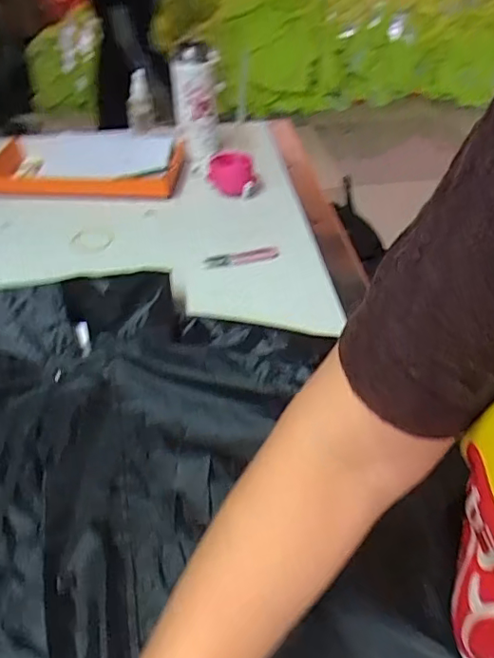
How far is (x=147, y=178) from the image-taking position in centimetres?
90.6

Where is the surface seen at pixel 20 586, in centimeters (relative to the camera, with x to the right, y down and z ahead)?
(-17.8, 20.2, 43.1)

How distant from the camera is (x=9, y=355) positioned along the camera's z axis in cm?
59.8

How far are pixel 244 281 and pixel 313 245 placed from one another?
0.450ft

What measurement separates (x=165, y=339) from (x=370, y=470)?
36.8cm

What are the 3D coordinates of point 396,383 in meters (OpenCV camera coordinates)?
(0.072, 0.026, 0.271)

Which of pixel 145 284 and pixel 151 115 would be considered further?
pixel 151 115

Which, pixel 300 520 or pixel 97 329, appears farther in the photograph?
pixel 97 329

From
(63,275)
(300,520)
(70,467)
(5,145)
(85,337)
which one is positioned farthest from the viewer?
(5,145)

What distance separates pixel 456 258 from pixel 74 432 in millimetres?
420

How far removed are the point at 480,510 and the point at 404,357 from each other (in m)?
0.09

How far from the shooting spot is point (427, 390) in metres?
0.27

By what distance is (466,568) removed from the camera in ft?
0.99

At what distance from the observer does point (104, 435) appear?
544mm

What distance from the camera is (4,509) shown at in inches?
19.01

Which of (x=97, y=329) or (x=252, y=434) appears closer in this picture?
(x=252, y=434)

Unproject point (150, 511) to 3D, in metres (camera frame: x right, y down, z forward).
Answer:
(-0.084, 0.160, 0.484)

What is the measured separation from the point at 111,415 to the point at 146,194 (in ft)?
1.54

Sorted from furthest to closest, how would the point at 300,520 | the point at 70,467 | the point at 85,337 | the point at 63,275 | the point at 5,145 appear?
the point at 5,145
the point at 63,275
the point at 85,337
the point at 70,467
the point at 300,520

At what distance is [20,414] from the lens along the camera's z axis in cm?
57.1

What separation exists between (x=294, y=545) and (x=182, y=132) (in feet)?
2.86

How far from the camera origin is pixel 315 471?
0.29 meters

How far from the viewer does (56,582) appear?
1.431 feet
